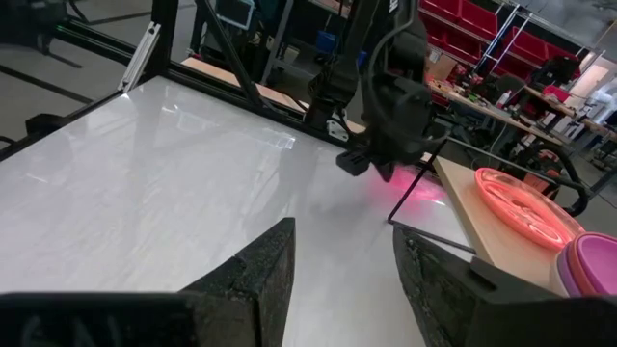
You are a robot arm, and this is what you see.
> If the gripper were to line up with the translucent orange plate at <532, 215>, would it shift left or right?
right
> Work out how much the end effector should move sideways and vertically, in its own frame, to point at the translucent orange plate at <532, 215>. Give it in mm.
273 millimetres to the right, 130 millimetres down
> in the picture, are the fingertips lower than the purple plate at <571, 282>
no
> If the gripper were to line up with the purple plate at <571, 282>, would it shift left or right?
right
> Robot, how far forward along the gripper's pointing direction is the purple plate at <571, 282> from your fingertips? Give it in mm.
100 millimetres
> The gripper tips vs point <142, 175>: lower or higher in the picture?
lower
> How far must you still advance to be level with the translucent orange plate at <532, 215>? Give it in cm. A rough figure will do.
26 centimetres
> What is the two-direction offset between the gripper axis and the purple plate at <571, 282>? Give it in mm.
193 millimetres to the right, 107 millimetres down
